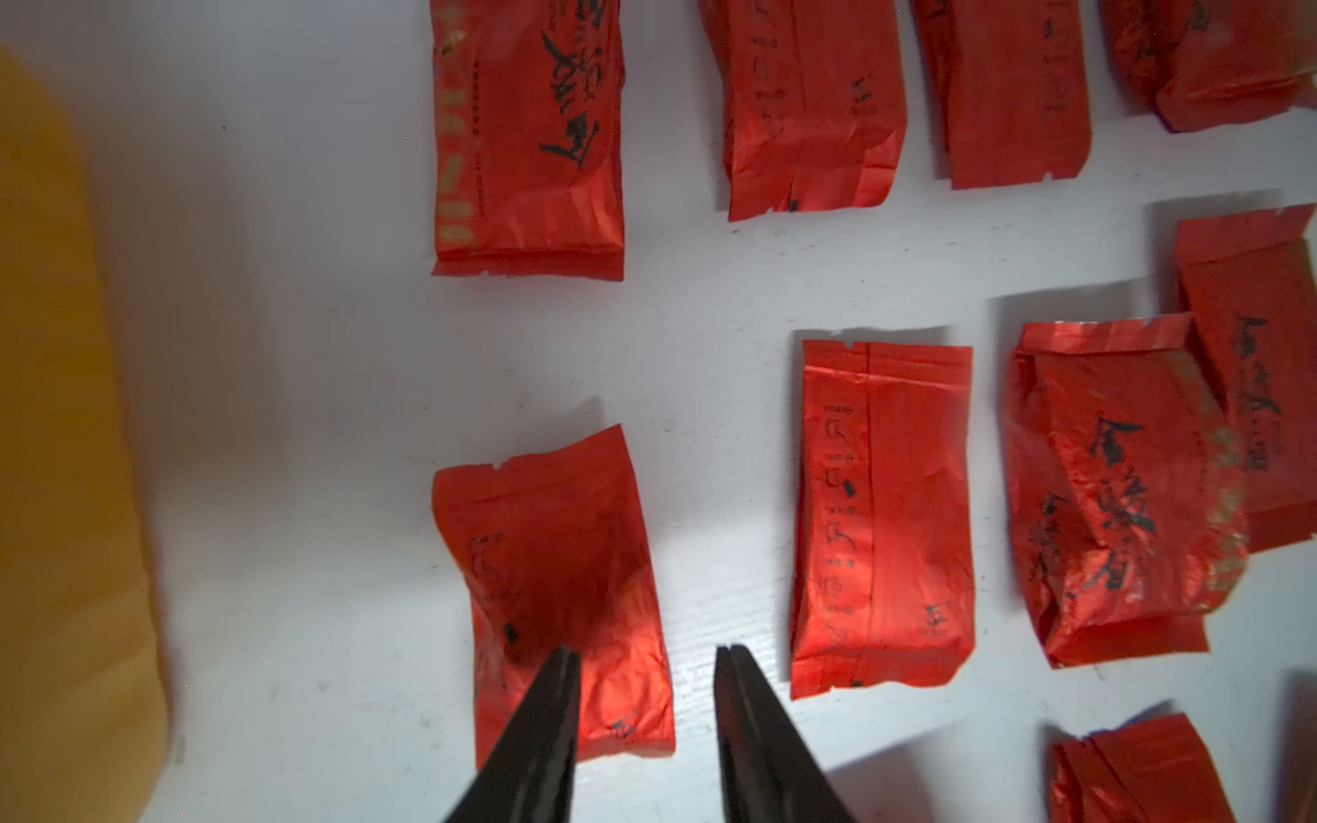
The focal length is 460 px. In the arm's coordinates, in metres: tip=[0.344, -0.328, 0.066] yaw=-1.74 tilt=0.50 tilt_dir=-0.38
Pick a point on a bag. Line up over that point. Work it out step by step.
Bag: pixel (555, 570)
Spot straight below the gripper: (639, 602)
Offset right in the picture ~ -0.023 m
Offset up in the picture ~ 0.009 m
Picture right, in the arm's axes = (cos(yaw), sin(yaw)) = (cos(-1.74), sin(-1.74)) = (-0.168, -0.986)
Picture up, in the arm's axes = (-sin(yaw), cos(yaw)) = (0.986, -0.168)
Move = offset right * picture right + offset up * picture up = -0.023 * (-0.168, -0.986) + 0.009 * (0.986, -0.168) = (0.013, 0.021) m
Goal = tip + move = (0.344, -0.328) + (0.013, 0.021) = (0.357, -0.307) m
Length of the move = sqrt(0.013**2 + 0.021**2) = 0.025 m
Already lined up (within 0.02 m)? 0.025 >= 0.02, so no
